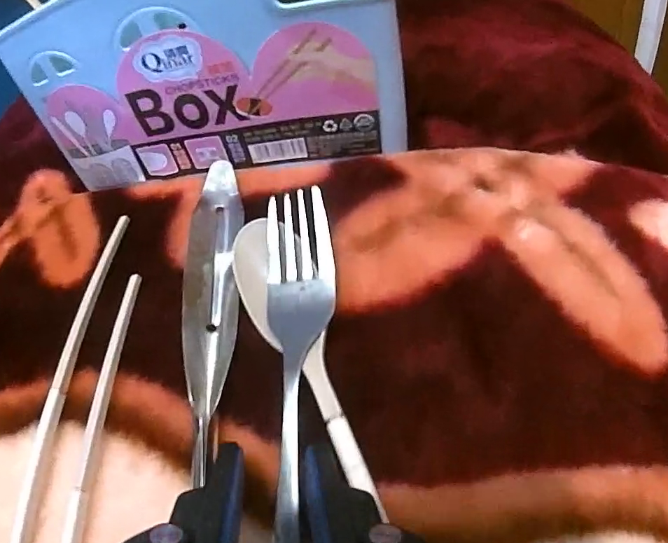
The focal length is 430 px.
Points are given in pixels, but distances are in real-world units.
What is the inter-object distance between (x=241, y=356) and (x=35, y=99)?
175mm

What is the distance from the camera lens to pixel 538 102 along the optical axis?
0.698ft

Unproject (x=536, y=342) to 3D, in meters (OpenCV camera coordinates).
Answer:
(0.067, 0.021, 0.129)

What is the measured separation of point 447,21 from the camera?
10.41 inches

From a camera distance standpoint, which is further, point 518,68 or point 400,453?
point 518,68

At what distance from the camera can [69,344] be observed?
0.482ft

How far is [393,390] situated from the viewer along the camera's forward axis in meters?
0.127

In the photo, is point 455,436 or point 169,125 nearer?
point 455,436

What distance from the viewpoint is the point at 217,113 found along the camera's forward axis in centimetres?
17.7

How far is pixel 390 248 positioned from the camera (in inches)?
6.21

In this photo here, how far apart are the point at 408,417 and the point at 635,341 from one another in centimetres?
8.8

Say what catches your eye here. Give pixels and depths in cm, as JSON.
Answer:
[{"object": "white spoon", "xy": [260, 274], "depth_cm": 14.9}, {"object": "steel peeler", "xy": [211, 295], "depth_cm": 14.9}]

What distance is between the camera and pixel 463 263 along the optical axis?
0.150 metres

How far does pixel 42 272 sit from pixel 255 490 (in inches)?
6.19

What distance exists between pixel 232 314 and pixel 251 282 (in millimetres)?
13

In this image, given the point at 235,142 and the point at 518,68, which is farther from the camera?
the point at 518,68

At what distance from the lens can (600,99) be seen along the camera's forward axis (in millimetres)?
201

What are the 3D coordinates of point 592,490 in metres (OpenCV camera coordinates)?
(0.080, 0.060, 0.099)
